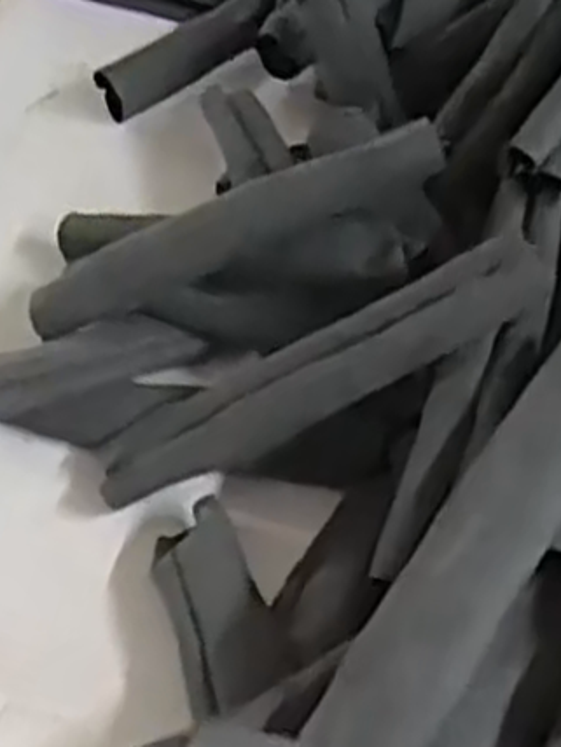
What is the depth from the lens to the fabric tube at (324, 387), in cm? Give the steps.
Edge pixels: (102, 495), (536, 254)
Actual span parallel to the image plane ≈ 19.0 cm
Span in the image = √((536 − 102)² + (495 − 254)²) = 496 px
Focal length ≈ 1280 px
Distance from the camera = focal length × actual span ÷ span in the image = 1280 × 19.0 ÷ 496 = 49.0 cm
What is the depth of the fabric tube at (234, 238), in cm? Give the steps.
Edge pixels: (28, 313), (445, 160)
Actual span parallel to the image plane ≈ 18.7 cm
Span in the image = √((445 − 28)² + (313 − 160)²) = 444 px
Distance from the camera = focal length × actual span ÷ span in the image = 1280 × 18.7 ÷ 444 = 53.9 cm
